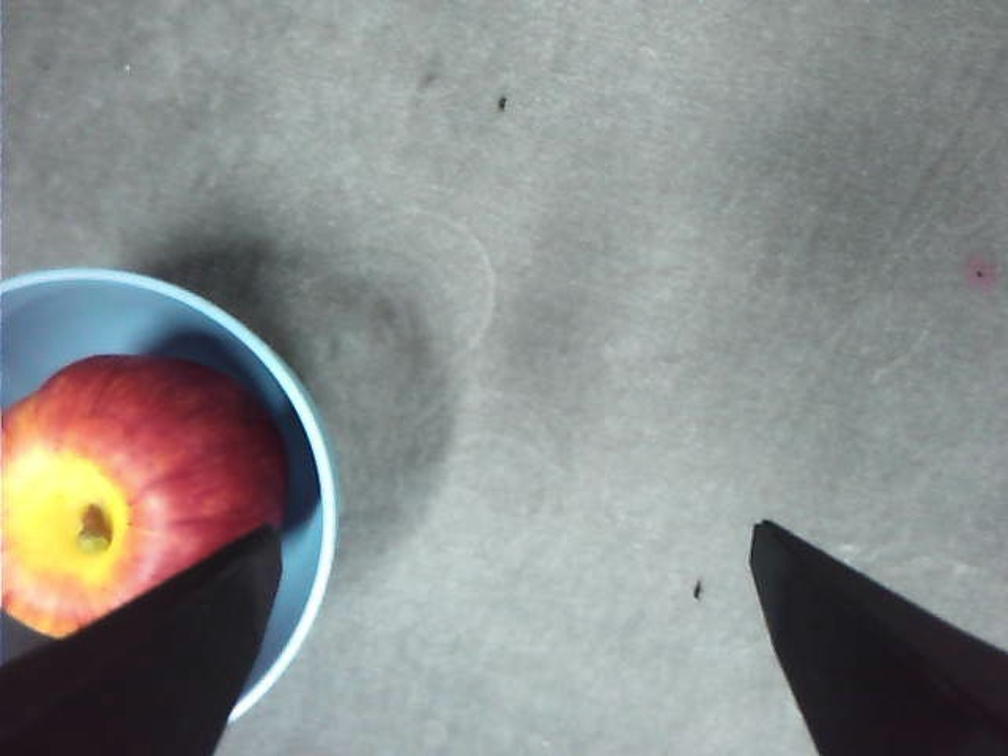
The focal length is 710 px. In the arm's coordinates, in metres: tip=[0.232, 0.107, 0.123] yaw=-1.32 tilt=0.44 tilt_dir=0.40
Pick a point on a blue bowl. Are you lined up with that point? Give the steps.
Blue bowl: at (60, 315)
Spot straight below the gripper: (538, 488)
Offset right in the picture ~ -0.125 m
Offset up in the picture ~ 0.048 m
Picture right, in the arm's axes = (cos(yaw), sin(yaw)) = (cos(-1.32), sin(-1.32)) = (0.248, -0.969)
Picture up, in the arm's axes = (-sin(yaw), cos(yaw)) = (0.969, 0.248)
Move = offset right * picture right + offset up * picture up = -0.125 * (0.248, -0.969) + 0.048 * (0.969, 0.248) = (0.016, 0.133) m
Goal = tip + move = (0.232, 0.107) + (0.016, 0.133) = (0.248, 0.240) m
Distance to move = sqrt(0.016**2 + 0.133**2) = 0.134 m
Lined up (within 0.02 m)? 0.134 >= 0.02, so no
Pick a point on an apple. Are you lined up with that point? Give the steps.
Apple: at (145, 460)
Spot straight below the gripper: (538, 488)
Offset right in the picture ~ -0.086 m
Offset up in the picture ~ 0.012 m
Picture right, in the arm's axes = (cos(yaw), sin(yaw)) = (cos(-1.32), sin(-1.32)) = (0.248, -0.969)
Picture up, in the arm's axes = (-sin(yaw), cos(yaw)) = (0.969, 0.248)
Move = offset right * picture right + offset up * picture up = -0.086 * (0.248, -0.969) + 0.012 * (0.969, 0.248) = (-0.010, 0.086) m
Goal = tip + move = (0.232, 0.107) + (-0.010, 0.086) = (0.222, 0.193) m
Distance to move = sqrt((-0.010)**2 + 0.086**2) = 0.087 m
Lined up (within 0.02 m)? 0.087 >= 0.02, so no
